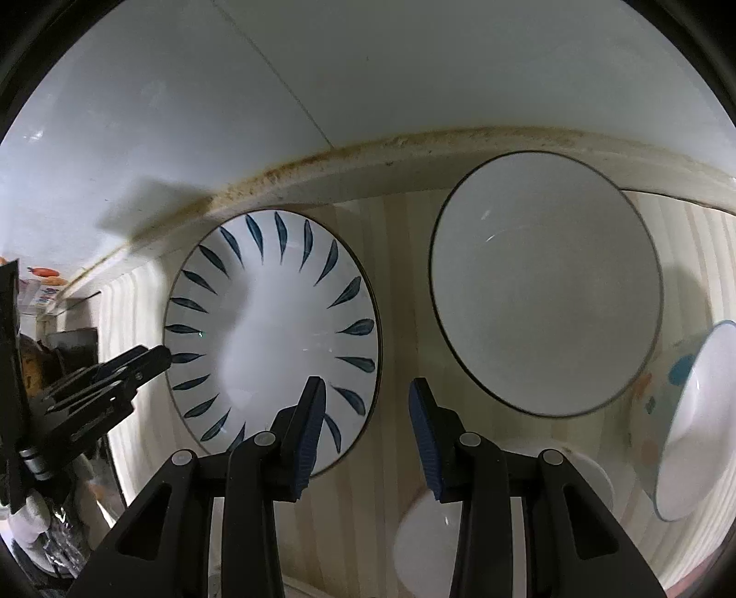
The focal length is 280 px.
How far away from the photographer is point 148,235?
8.75 inches

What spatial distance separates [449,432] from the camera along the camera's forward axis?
8.0 cm

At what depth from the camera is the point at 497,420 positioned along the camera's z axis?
160 millimetres

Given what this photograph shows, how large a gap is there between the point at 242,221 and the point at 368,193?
10.0 centimetres

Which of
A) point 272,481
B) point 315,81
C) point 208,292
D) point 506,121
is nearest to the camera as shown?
point 272,481

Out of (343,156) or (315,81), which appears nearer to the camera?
(315,81)

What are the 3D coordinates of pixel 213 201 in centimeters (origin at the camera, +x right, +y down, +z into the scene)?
(-12.6, -9.2, 19.5)

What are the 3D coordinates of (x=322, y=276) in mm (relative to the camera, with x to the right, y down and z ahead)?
(-31, -26, 191)

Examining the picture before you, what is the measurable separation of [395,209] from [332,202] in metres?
0.05

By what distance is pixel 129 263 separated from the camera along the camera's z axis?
0.26 meters

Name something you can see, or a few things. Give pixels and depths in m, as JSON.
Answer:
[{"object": "small plain white dish", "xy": [423, 529], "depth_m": 0.164}, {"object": "white tiled wall", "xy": [414, 83], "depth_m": 0.113}]

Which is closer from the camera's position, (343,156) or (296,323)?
(343,156)

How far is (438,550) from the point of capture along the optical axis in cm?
15.9

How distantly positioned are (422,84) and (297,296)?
0.16 meters

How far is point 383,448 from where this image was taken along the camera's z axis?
177 mm

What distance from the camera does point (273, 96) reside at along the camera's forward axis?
0.11 m

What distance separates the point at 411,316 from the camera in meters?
0.18

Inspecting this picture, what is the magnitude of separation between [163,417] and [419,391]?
28.9 cm
